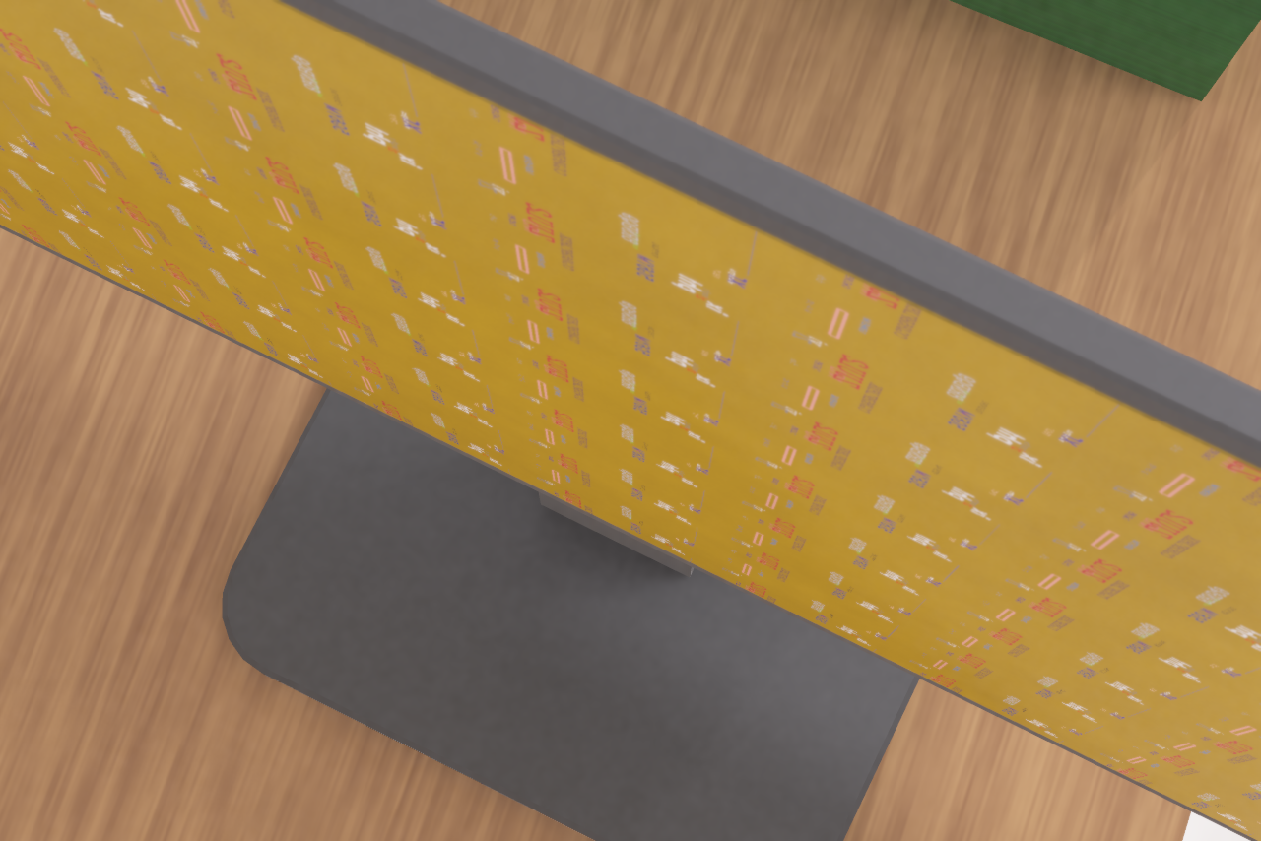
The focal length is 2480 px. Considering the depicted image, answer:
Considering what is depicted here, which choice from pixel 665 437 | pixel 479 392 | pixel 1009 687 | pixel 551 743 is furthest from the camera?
pixel 551 743

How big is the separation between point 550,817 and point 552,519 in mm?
98

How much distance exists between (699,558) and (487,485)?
0.15 meters

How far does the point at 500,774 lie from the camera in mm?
805

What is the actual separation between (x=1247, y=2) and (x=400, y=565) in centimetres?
32.6

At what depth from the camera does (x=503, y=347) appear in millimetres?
537

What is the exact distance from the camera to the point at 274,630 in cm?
81.4

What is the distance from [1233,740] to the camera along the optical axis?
565 mm

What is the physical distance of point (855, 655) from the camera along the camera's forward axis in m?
0.81

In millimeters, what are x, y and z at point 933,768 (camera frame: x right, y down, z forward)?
(100, 115, 816)

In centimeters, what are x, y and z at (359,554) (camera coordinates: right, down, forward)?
(-9.0, 4.5, 81.9)

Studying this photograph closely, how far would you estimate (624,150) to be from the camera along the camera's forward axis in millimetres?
356

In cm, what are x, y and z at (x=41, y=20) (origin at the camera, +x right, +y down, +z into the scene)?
(-10.7, -7.3, 45.2)

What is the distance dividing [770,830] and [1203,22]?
0.973 ft

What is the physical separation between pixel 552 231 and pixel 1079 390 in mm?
103

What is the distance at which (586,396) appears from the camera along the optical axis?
545 millimetres

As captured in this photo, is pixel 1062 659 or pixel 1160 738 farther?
pixel 1160 738

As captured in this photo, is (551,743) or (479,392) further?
(551,743)

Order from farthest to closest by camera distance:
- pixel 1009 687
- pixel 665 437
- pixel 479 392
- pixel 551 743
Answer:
1. pixel 551 743
2. pixel 1009 687
3. pixel 479 392
4. pixel 665 437

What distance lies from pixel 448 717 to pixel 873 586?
246 mm

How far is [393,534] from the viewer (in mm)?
821

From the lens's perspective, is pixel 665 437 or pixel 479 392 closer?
pixel 665 437

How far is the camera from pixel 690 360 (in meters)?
0.46
